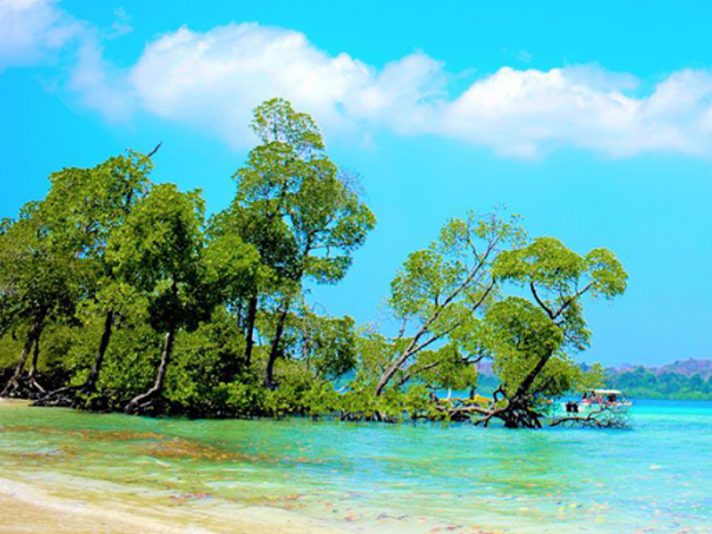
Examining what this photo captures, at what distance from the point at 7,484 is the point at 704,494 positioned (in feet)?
41.1

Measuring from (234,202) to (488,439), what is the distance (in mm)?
16614

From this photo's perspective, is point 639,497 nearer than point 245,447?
Yes

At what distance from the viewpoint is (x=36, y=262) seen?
106 feet

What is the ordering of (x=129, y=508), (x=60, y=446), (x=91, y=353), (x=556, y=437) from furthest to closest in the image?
(x=91, y=353), (x=556, y=437), (x=60, y=446), (x=129, y=508)

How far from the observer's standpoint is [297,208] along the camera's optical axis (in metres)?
33.5

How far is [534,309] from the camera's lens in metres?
31.2

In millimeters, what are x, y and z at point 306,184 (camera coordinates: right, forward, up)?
(-2423, 33244, 3996)

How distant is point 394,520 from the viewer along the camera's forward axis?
9456 millimetres

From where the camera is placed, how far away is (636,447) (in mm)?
25055

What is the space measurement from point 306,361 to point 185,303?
33.8 feet

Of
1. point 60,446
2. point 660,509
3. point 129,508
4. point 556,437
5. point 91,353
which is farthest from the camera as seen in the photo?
point 91,353

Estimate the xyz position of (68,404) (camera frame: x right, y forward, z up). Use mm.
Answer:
(-13180, 31167, -6304)

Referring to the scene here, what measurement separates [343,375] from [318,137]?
1295 centimetres

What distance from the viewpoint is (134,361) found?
3002 cm

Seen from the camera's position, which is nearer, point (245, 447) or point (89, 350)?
point (245, 447)

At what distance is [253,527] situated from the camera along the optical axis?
846cm

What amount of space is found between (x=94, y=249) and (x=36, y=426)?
10.5m

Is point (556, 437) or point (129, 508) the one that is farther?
point (556, 437)

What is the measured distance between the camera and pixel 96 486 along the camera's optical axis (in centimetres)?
1084

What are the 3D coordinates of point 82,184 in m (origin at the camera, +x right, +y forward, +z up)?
(-12.32, 30.60, 3.70)

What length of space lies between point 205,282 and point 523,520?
20548mm

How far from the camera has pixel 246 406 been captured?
3033 cm
